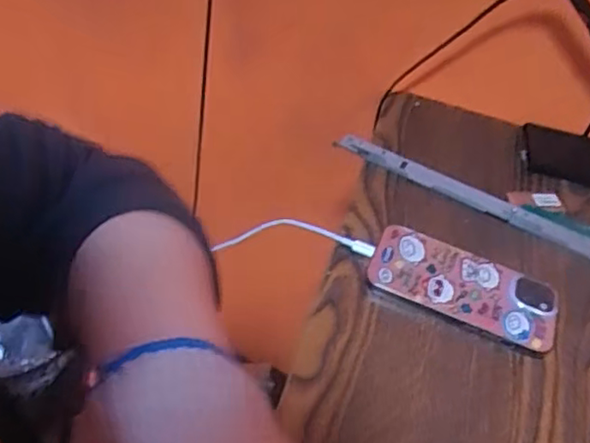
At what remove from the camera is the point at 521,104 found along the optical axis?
680 mm

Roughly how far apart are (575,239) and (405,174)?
158 mm

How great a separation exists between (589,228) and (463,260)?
13.9 centimetres

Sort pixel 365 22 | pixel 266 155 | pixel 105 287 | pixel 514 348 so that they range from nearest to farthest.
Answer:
1. pixel 105 287
2. pixel 514 348
3. pixel 365 22
4. pixel 266 155

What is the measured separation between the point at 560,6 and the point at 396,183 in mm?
211

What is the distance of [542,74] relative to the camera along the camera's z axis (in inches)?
24.97

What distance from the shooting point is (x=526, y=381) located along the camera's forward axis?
0.44 metres

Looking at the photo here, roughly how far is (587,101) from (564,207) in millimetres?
156

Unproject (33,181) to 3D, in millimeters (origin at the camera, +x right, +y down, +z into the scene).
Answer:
(-127, -20, 303)

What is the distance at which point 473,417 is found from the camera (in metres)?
0.42

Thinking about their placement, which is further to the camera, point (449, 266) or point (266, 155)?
point (266, 155)

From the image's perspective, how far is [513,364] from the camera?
453 mm

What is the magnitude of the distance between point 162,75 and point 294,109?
223 mm

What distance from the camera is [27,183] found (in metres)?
0.30

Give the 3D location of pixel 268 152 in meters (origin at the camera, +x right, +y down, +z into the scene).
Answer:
(-0.048, -0.127, 1.143)

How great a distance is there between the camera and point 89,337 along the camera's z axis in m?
0.25

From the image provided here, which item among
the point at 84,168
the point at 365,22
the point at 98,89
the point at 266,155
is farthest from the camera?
the point at 266,155

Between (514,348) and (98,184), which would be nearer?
(98,184)

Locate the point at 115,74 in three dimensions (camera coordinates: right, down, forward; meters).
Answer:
(-0.244, -0.201, 0.846)

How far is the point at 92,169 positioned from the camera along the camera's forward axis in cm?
30.9

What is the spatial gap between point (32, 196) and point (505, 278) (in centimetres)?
35.5

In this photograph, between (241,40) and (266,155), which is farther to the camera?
(266,155)

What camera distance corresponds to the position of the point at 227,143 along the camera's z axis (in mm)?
1140
